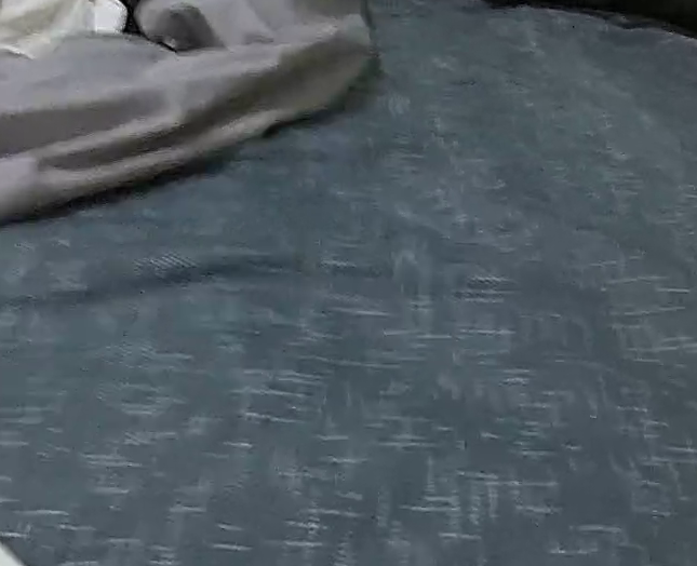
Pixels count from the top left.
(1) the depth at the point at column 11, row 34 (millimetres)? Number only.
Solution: 314
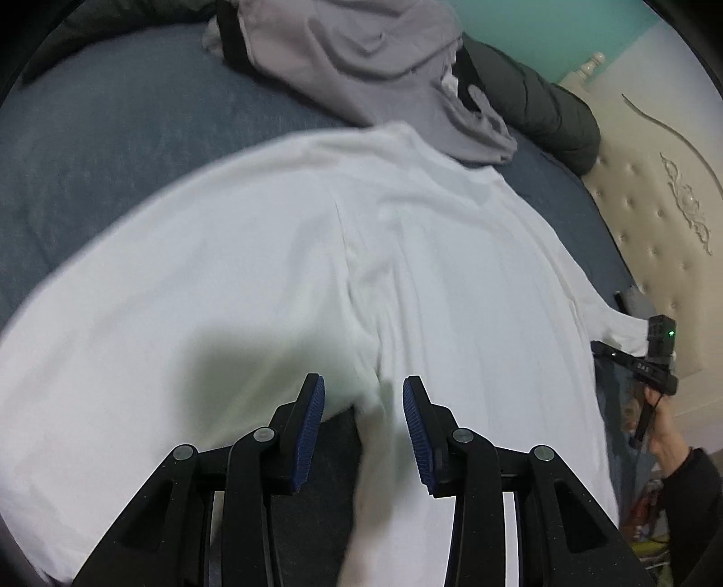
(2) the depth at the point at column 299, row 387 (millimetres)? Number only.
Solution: 130
